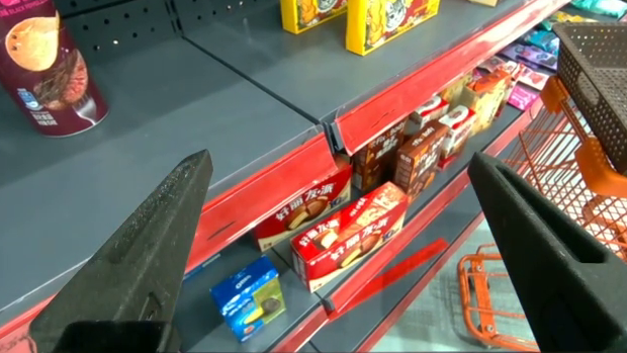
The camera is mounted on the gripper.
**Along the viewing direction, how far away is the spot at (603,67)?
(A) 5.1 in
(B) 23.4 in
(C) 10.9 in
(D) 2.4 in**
B

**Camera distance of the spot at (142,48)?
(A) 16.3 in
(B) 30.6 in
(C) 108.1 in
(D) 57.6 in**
A

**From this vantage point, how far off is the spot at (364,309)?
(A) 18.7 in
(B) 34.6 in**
B

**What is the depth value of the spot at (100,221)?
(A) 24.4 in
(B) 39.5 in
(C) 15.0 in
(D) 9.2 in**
D

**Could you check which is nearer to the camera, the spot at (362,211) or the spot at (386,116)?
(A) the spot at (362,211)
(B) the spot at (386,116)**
B

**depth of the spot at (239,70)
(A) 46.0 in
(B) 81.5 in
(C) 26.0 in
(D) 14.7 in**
D

